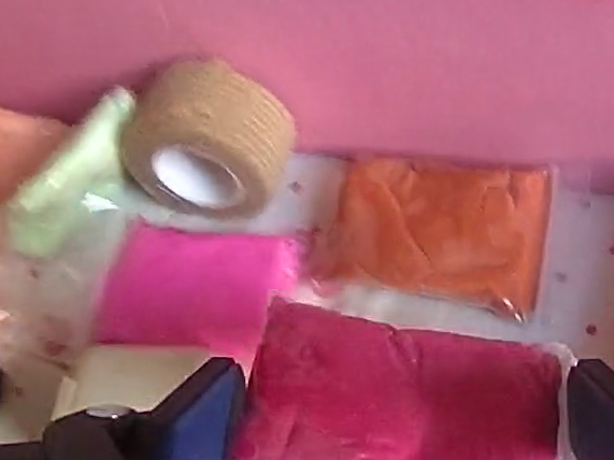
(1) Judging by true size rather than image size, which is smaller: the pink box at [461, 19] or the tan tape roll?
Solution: The tan tape roll
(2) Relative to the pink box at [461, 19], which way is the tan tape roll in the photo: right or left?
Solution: Left
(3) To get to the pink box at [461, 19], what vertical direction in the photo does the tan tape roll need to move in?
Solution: Up
